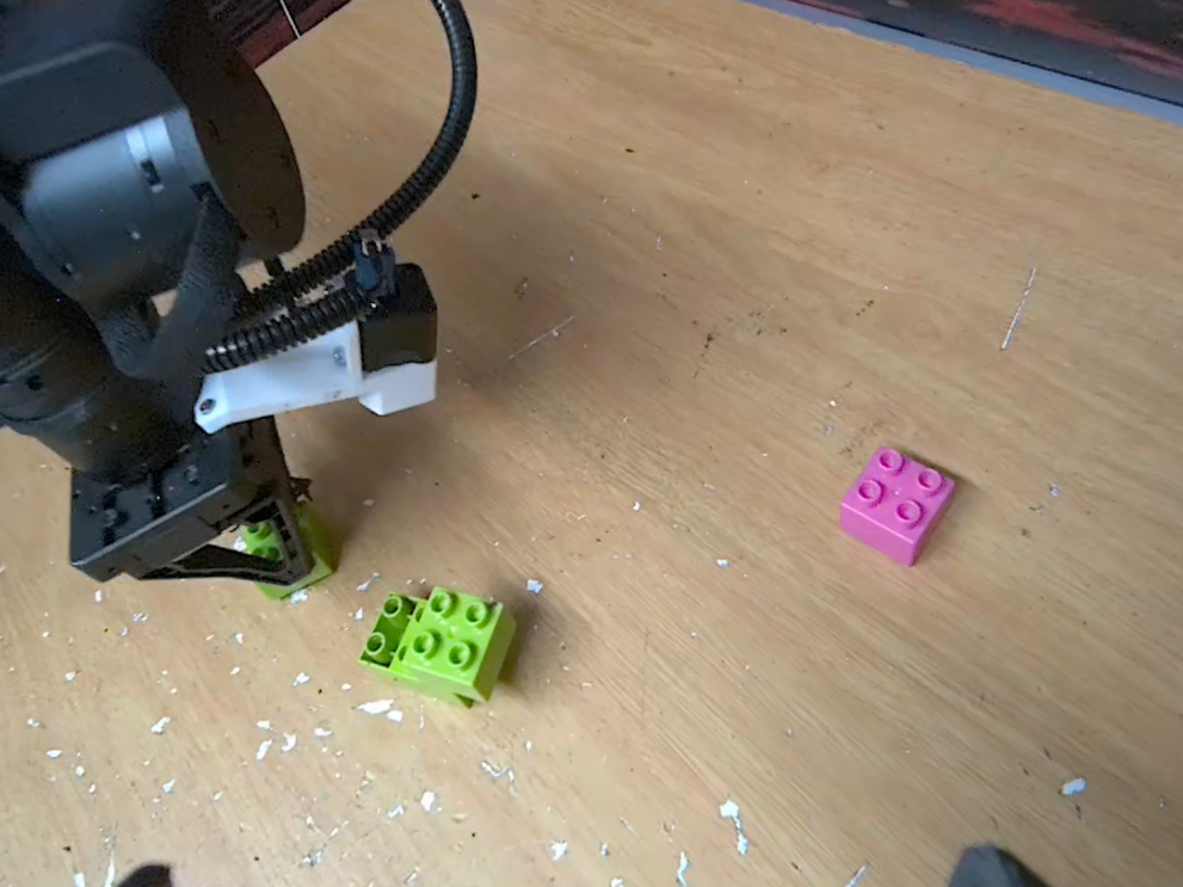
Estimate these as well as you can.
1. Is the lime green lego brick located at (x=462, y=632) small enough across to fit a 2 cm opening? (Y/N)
N.
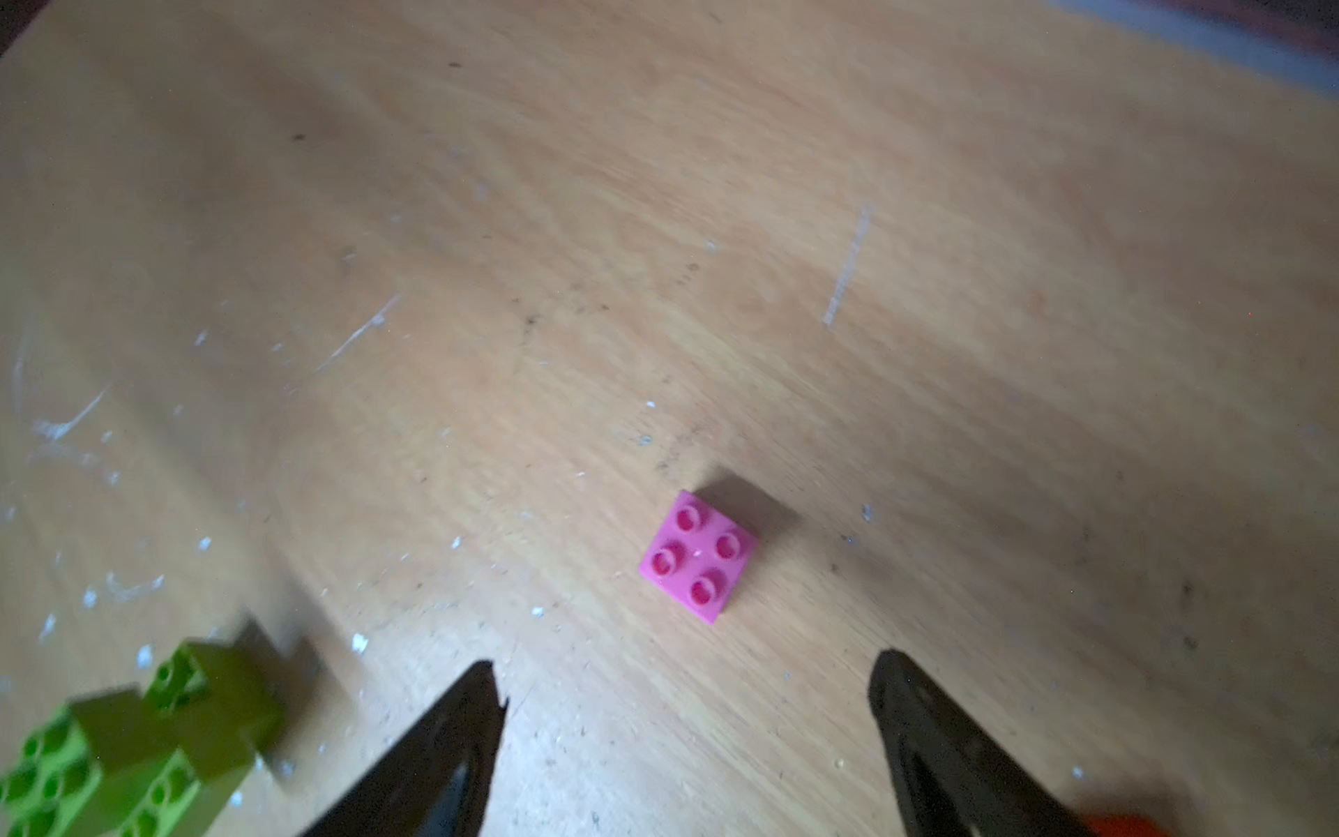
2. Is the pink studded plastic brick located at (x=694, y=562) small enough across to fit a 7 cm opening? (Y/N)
Y.
